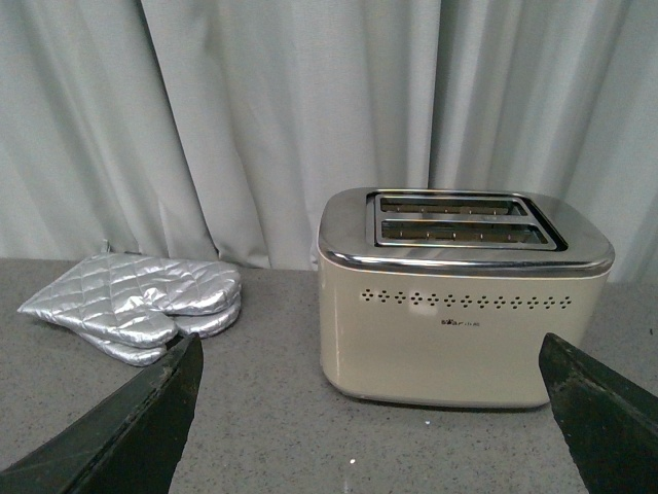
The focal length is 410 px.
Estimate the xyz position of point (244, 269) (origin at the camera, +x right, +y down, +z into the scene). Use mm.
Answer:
(-133, 27, 637)

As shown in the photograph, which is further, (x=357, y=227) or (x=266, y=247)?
(x=266, y=247)

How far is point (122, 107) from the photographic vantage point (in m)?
0.515

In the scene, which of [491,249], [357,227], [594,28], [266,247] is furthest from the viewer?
[266,247]

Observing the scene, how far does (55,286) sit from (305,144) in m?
0.379

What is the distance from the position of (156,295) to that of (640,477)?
0.521 meters

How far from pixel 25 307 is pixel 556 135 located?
2.308 ft

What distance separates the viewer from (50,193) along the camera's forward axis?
23.40 inches

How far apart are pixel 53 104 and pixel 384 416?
1.852 ft

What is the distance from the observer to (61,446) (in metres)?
0.064

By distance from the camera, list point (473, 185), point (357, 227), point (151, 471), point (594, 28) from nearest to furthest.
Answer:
point (151, 471)
point (357, 227)
point (594, 28)
point (473, 185)

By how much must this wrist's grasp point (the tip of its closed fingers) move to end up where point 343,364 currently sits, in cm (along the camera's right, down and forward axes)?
(0.6, 8.6, 29.3)

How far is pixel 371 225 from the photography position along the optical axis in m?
0.366

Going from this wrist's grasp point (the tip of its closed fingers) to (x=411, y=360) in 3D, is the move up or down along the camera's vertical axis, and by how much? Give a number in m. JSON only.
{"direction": "down", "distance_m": 0.077}

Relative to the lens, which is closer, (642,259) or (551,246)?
(551,246)

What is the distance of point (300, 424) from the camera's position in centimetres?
40.0

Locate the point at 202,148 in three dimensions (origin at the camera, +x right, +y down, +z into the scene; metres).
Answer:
(-0.164, -0.133, 0.525)

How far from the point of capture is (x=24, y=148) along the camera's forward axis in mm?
559

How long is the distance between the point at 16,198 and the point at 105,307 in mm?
266

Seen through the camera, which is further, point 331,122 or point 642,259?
point 642,259

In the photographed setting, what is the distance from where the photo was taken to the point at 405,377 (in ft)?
1.267

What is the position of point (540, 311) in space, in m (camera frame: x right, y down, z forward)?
(0.173, 0.049, 0.334)

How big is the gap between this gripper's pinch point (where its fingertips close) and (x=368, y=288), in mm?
236

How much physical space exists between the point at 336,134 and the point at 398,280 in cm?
25.6

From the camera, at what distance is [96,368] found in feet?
1.523

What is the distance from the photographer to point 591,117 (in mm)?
532

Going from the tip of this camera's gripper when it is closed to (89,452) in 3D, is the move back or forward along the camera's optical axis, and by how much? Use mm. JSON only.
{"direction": "back", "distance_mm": 38}
